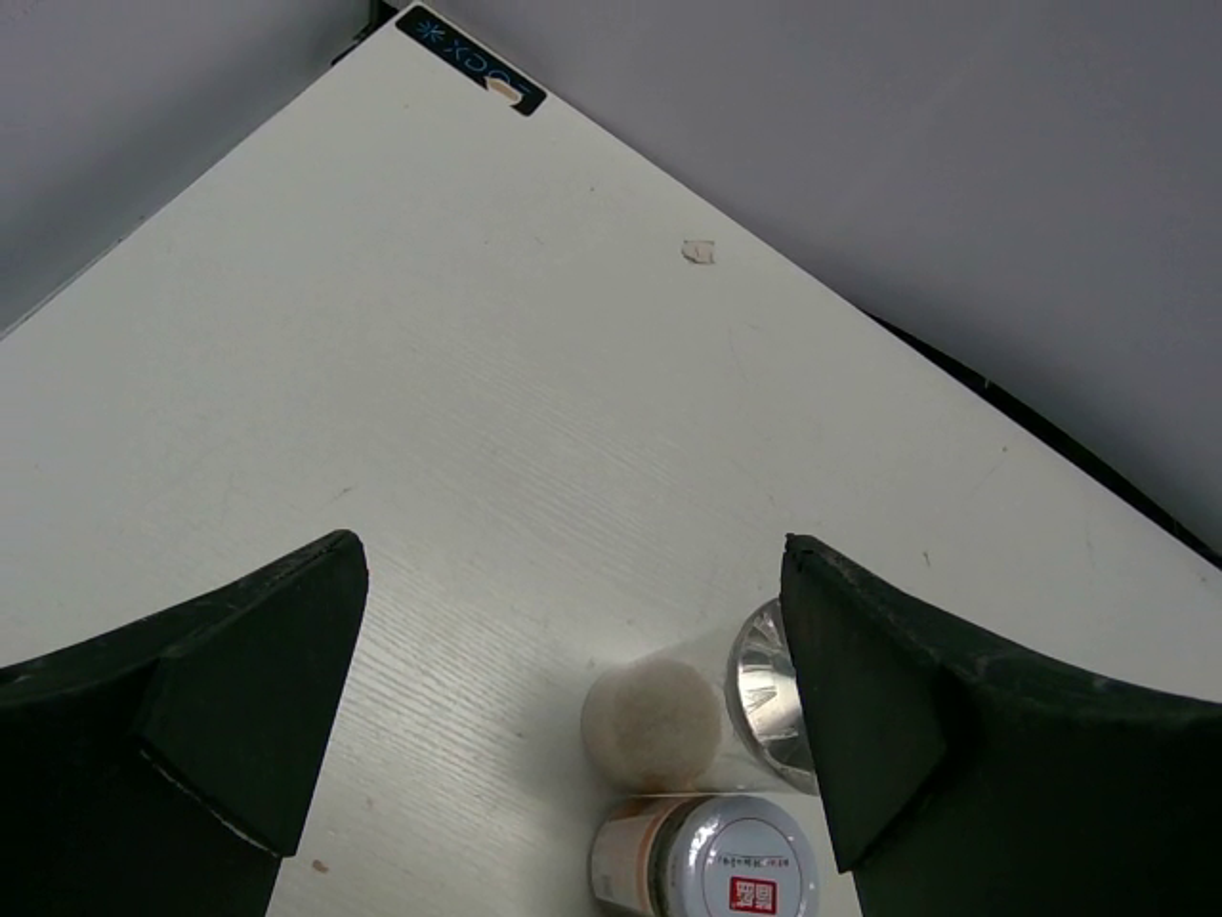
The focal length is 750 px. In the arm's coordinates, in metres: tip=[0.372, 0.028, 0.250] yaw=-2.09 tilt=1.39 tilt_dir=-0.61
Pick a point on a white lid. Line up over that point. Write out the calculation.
White lid: pixel (739, 854)
Going straight down, the gripper lands at: (375, 721)
Gap right in the picture ≈ 0.128 m
Gap up in the picture ≈ -0.054 m
Picture right, in the arm's axes = (cos(yaw), sin(yaw)) = (cos(-2.09), sin(-2.09)) = (-0.496, -0.868)
Picture up, in the arm's axes = (-sin(yaw), cos(yaw)) = (0.868, -0.496)
Move = gap right × picture right + gap up × picture up = 0.128 × (-0.496, -0.868) + (-0.054) × (0.868, -0.496) = (-0.110, -0.084) m
Target = tip + move = (0.372, 0.028) + (-0.110, -0.084) = (0.262, -0.056) m
Distance to move = √((-0.110)² + (-0.084)²) = 0.138 m
Lined up already (within 0.02 m)? 0.138 ≥ 0.02, so no
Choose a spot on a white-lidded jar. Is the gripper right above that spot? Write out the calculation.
White-lidded jar: pixel (669, 854)
Going straight down, the gripper lands at: (375, 721)
Gap right in the picture ≈ 0.103 m
Gap up in the picture ≈ -0.054 m
Picture right, in the arm's axes = (cos(yaw), sin(yaw)) = (cos(-2.09), sin(-2.09)) = (-0.496, -0.868)
Picture up, in the arm's axes = (-sin(yaw), cos(yaw)) = (0.868, -0.496)
Move = gap right × picture right + gap up × picture up = 0.103 × (-0.496, -0.868) + (-0.054) × (0.868, -0.496) = (-0.098, -0.063) m
Target = tip + move = (0.372, 0.028) + (-0.098, -0.063) = (0.274, -0.035) m
Distance to move = √((-0.098)² + (-0.063)²) = 0.117 m
Lined up (within 0.02 m)? 0.117 ≥ 0.02, so no
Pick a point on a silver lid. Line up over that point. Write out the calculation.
Silver lid: pixel (760, 686)
Going straight down, the gripper lands at: (375, 721)
Gap right in the picture ≈ 0.101 m
Gap up in the picture ≈ -0.003 m
Picture right, in the arm's axes = (cos(yaw), sin(yaw)) = (cos(-2.09), sin(-2.09)) = (-0.496, -0.868)
Picture up, in the arm's axes = (-sin(yaw), cos(yaw)) = (0.868, -0.496)
Move = gap right × picture right + gap up × picture up = 0.101 × (-0.496, -0.868) + (-0.003) × (0.868, -0.496) = (-0.053, -0.086) m
Target = tip + move = (0.372, 0.028) + (-0.053, -0.086) = (0.319, -0.058) m
Distance to move = √((-0.053)² + (-0.086)²) = 0.101 m
Lined up already (within 0.02 m)? 0.101 ≥ 0.02, so no
